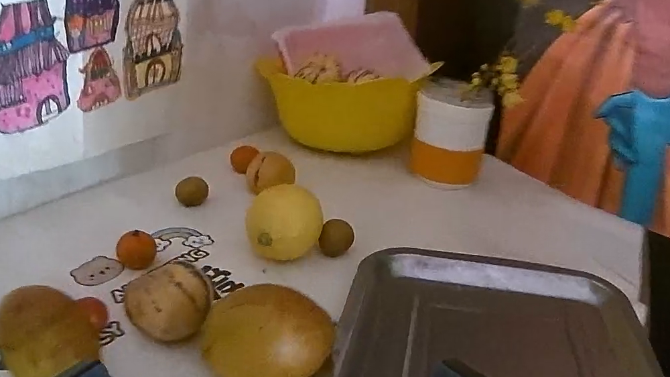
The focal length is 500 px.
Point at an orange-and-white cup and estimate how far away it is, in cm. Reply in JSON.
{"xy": [453, 123], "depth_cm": 47.3}
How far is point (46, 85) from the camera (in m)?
0.381
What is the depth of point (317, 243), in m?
0.392
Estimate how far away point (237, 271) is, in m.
0.356
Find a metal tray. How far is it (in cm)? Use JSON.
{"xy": [534, 329], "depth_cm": 29.7}
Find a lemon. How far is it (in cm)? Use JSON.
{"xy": [285, 220], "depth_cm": 34.1}
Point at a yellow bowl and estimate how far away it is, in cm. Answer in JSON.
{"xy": [333, 117], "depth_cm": 52.1}
